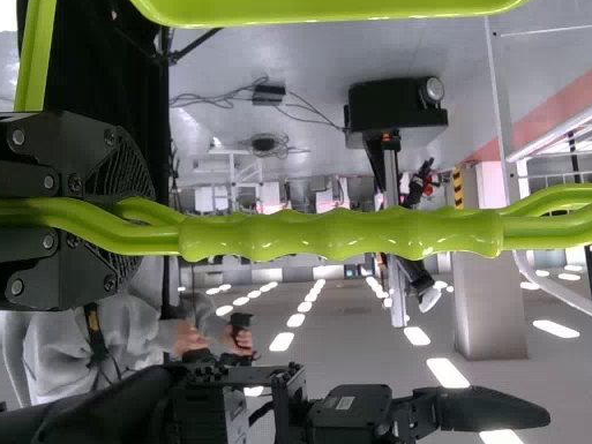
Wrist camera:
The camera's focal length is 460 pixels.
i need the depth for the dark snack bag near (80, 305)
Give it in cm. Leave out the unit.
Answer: not in this picture
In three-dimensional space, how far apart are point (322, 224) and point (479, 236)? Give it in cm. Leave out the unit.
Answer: 5.0
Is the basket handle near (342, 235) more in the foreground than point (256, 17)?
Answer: yes
